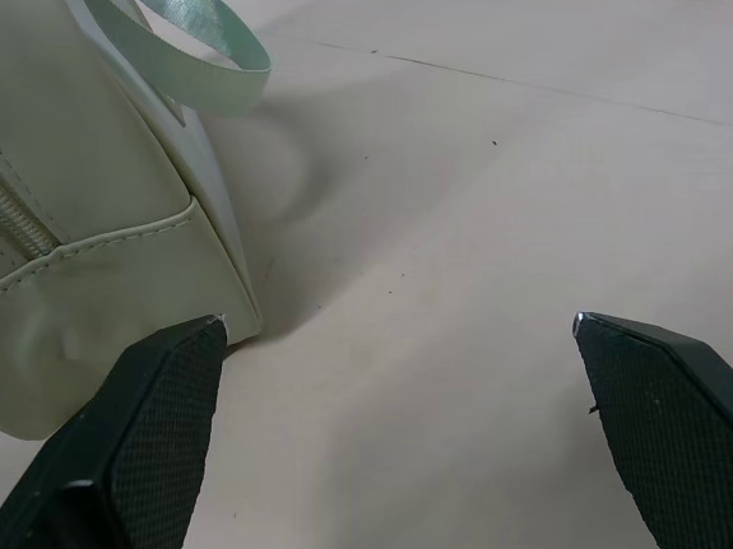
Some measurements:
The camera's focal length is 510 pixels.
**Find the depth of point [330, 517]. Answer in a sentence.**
As far as I can tell, point [330, 517] is 13.2 centimetres from the camera.

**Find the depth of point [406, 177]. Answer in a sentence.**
As far as I can tell, point [406, 177] is 22.7 centimetres from the camera.

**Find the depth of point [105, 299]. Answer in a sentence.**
As far as I can tell, point [105, 299] is 13.4 centimetres from the camera.

